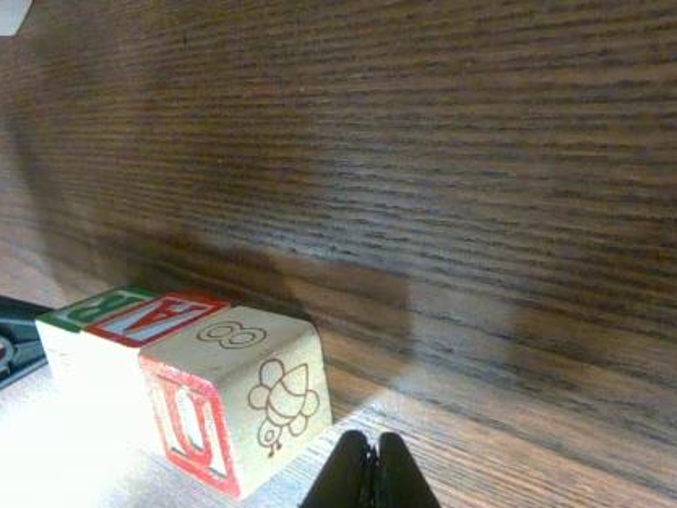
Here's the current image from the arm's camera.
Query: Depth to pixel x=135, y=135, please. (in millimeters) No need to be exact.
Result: Around 157 millimetres.
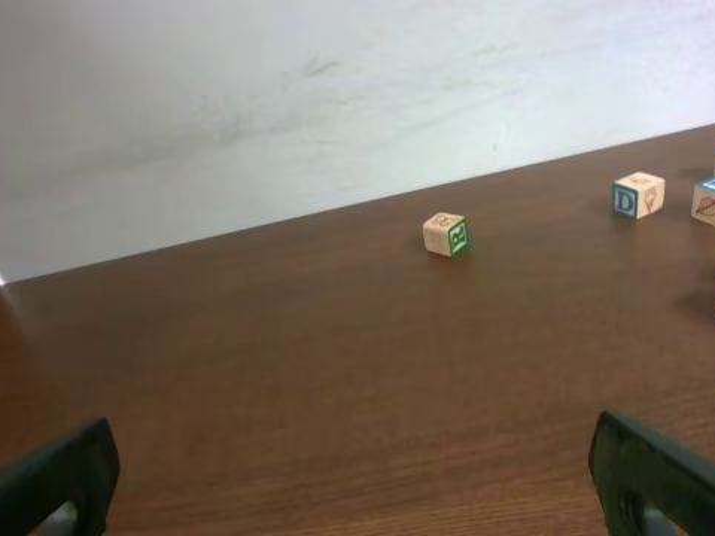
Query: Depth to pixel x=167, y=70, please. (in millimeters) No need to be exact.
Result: Around 539 millimetres.
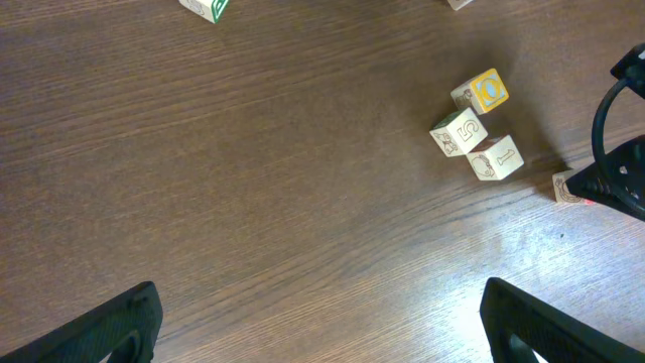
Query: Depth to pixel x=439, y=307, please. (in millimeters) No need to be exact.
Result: Around 307 millimetres.
